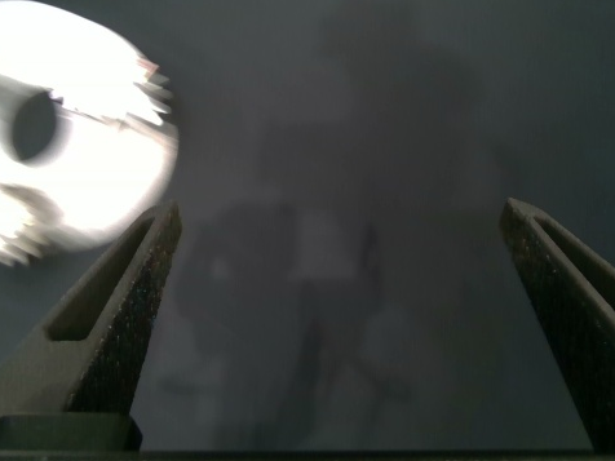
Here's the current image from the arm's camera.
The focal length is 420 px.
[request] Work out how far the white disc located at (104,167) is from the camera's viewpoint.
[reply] 24.7 centimetres
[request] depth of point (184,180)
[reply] 26.0 centimetres
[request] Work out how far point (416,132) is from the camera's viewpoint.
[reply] 27.5 centimetres
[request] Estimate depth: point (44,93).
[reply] 24.1 centimetres
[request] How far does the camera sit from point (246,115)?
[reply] 26.3 centimetres
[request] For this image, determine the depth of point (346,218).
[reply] 27.3 centimetres
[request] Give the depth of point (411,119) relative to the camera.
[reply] 27.4 centimetres
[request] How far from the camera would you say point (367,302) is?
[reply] 27.8 centimetres
